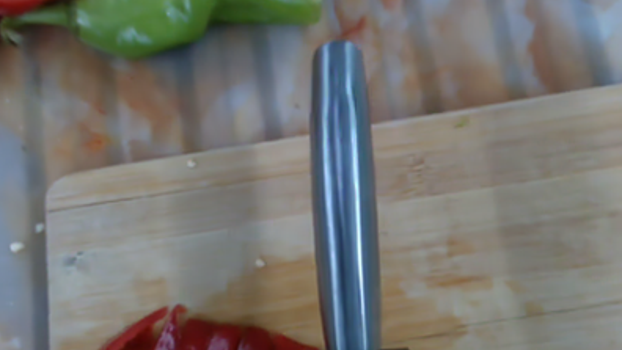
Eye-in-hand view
Operator: What is the depth value of point (424, 250) in cm?
Robot: 30.7 cm.
Operator: What is the depth value of point (272, 124) in cm?
Robot: 35.3 cm.
Operator: What is the depth value of point (553, 124) in cm?
Robot: 31.2 cm.
Operator: What is the depth value of point (614, 170) in cm?
Robot: 30.2 cm.
Operator: What is the depth value of point (544, 65) in cm?
Robot: 33.7 cm.
Operator: What is the depth value of point (57, 71) in cm?
Robot: 38.0 cm.
Operator: In this photo, does point (493, 157) lie less than 70 cm from the point the shot was taken from?
Robot: Yes.
Operator: how far away is point (544, 65) from point (272, 124)
[cm]
Robot: 13.6 cm.
